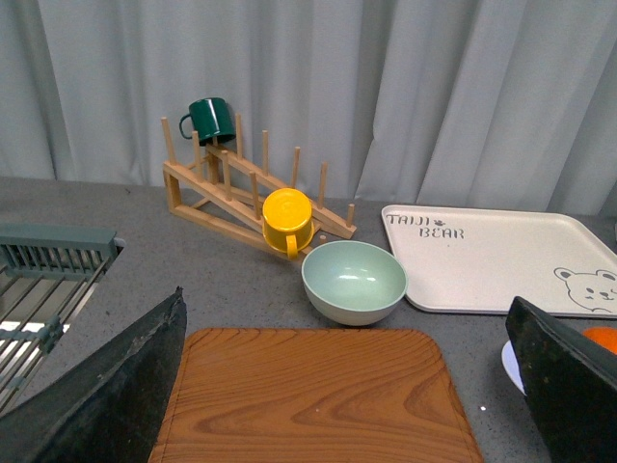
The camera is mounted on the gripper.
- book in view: No
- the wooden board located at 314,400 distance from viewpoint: 393 millimetres
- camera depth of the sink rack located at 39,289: 596 millimetres
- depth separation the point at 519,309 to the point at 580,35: 509 millimetres
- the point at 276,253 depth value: 608 millimetres
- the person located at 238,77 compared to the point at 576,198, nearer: Not in the image
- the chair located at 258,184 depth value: Chair not visible
